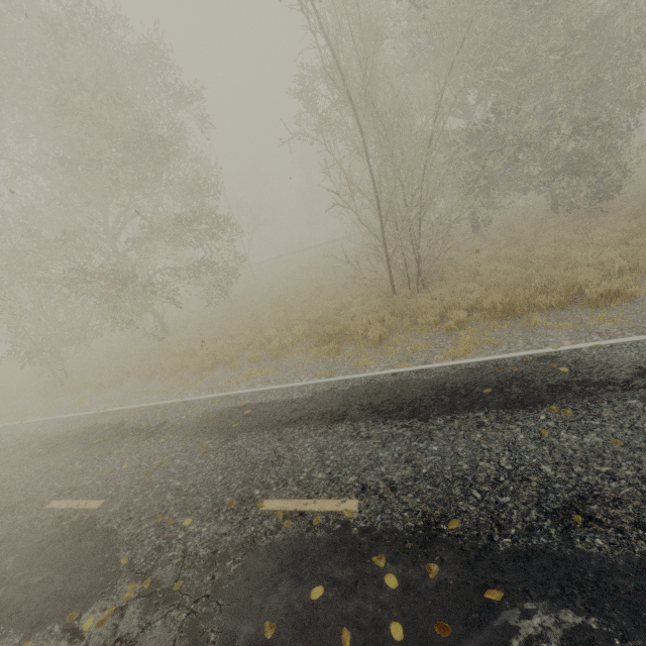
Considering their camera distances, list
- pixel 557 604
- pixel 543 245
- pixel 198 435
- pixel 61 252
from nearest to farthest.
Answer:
pixel 557 604 → pixel 198 435 → pixel 543 245 → pixel 61 252

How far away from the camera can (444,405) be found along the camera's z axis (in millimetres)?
5742

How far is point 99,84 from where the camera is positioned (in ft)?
37.2

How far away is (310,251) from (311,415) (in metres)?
29.8

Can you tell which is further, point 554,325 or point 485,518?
point 554,325

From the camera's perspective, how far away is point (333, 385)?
7.70 meters

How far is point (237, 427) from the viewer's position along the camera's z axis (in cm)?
712

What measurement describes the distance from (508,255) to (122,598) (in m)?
14.5

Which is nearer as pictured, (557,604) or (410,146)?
(557,604)

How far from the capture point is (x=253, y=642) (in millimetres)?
3271

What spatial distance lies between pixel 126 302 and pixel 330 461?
11364 millimetres

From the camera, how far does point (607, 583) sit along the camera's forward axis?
9.38ft

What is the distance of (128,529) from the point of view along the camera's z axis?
521cm

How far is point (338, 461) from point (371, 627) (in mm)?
2230

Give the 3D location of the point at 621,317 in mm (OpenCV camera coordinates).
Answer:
(6471, -120, 7008)

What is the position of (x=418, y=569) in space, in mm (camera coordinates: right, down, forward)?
(1009, 2610, 3416)

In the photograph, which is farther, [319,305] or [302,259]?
[302,259]

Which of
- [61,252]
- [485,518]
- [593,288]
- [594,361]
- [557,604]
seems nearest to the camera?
[557,604]

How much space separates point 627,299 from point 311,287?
529 inches

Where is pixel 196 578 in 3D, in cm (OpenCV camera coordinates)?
(-160, 323, 408)

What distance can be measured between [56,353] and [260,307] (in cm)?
992

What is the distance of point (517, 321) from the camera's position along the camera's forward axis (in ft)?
27.0

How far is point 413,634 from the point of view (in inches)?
116
